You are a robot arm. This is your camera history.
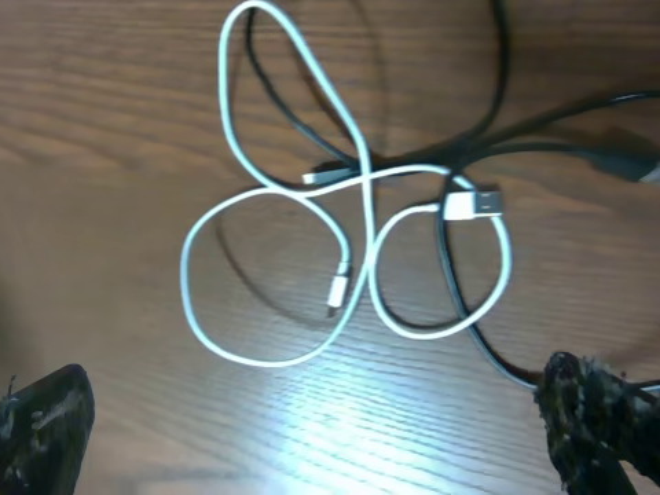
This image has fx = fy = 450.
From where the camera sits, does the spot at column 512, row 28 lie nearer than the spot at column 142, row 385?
Yes
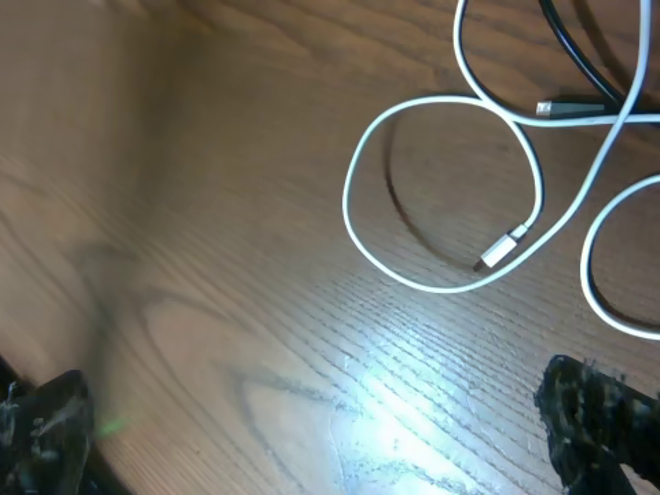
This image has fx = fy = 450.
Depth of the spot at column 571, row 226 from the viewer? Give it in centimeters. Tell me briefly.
Approximately 21.1 cm.
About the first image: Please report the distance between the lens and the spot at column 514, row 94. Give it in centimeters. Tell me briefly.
Approximately 22.9 cm.
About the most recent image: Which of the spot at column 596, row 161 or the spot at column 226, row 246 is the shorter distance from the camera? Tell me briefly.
The spot at column 596, row 161 is closest.
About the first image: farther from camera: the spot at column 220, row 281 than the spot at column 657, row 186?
Yes
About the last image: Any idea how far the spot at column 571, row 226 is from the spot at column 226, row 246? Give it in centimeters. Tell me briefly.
Around 20.9 cm, point to point.
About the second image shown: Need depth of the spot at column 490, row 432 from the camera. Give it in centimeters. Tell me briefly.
Looks like 23.0 cm.
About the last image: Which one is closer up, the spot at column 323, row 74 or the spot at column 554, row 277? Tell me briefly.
The spot at column 554, row 277 is in front.
